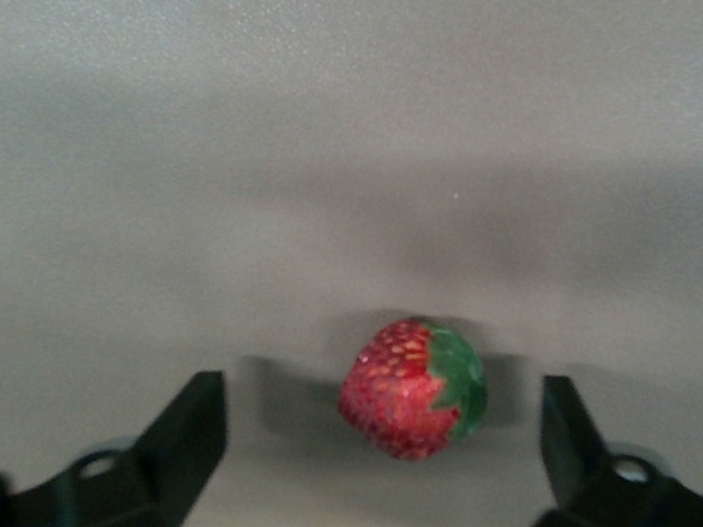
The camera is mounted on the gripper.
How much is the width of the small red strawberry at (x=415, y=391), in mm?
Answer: around 32 mm
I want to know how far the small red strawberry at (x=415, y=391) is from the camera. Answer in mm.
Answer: around 136 mm
